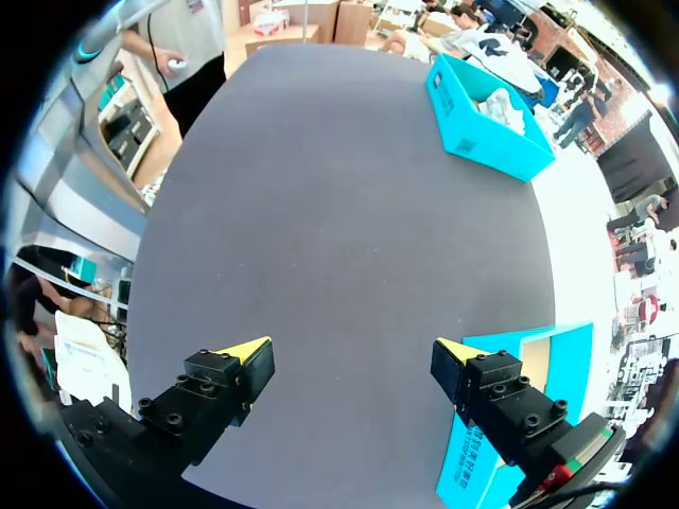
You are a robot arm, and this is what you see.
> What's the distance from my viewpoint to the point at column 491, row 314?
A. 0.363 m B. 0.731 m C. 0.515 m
A.
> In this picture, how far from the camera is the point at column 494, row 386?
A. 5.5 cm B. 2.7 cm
A.
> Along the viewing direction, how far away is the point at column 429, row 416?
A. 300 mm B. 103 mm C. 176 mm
A.
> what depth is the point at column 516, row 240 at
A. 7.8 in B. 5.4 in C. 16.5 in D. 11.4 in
C.
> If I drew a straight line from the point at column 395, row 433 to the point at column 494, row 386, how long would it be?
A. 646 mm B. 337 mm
B.
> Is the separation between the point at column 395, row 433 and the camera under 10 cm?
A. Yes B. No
B.
